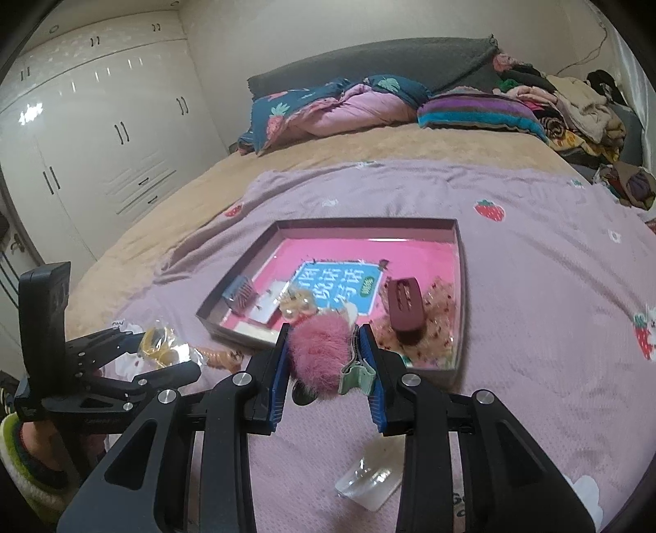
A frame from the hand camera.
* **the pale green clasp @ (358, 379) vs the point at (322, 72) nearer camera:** The pale green clasp @ (358, 379).
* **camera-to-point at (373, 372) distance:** 8.6 cm.
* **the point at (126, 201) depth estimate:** 165.5 cm.
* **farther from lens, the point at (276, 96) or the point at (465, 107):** The point at (276, 96).
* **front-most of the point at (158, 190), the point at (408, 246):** The point at (408, 246).
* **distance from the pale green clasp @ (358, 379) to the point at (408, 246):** 28.7 cm.
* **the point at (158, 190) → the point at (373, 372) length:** 258.4 cm.
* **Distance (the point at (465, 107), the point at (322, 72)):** 136.1 cm.
